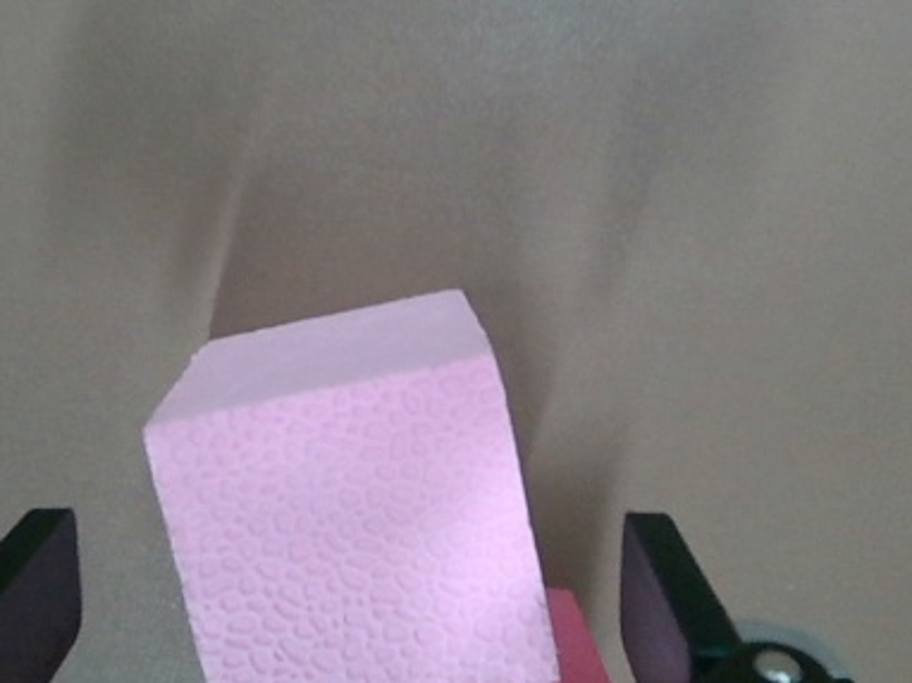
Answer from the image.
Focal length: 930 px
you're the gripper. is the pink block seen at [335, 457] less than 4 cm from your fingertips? yes
